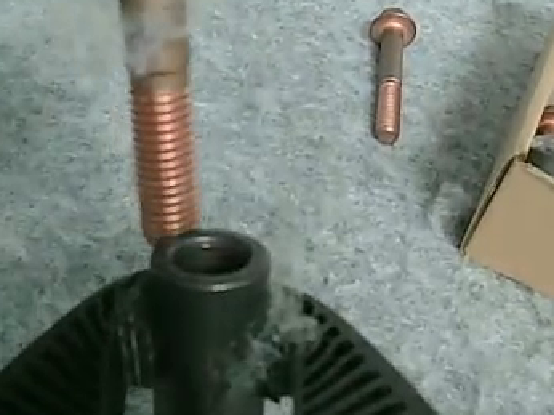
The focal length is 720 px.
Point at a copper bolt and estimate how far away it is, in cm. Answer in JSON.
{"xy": [393, 29], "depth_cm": 32.3}
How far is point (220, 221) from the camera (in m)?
0.24
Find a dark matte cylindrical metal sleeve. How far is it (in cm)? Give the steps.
Position in the image: (207, 284)
Opposite edges: (153, 350), (254, 354)
Size in pixels = √((254 − 153)² + (354 − 350)²) = 101 px
Real size ≈ 1.5 cm
Distance = focal length × real size ÷ size in pixels = 720 × 1.5 ÷ 101 = 10.7 cm
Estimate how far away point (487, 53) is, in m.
0.34
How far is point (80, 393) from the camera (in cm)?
9.4
